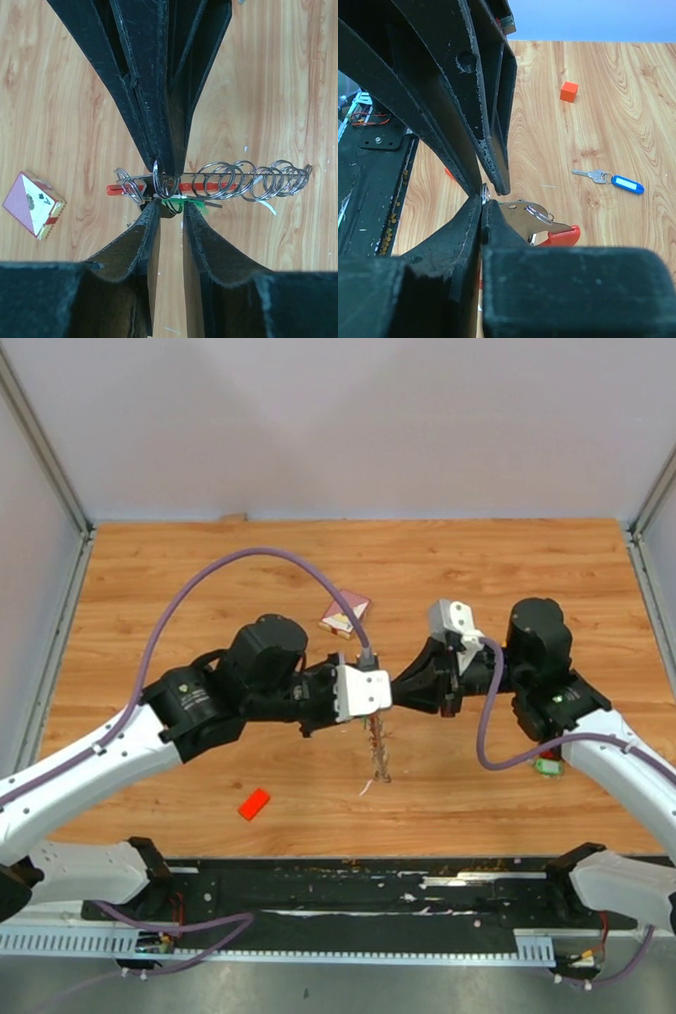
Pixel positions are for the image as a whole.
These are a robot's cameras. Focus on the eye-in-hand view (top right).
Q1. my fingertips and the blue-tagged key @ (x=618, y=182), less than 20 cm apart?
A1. No

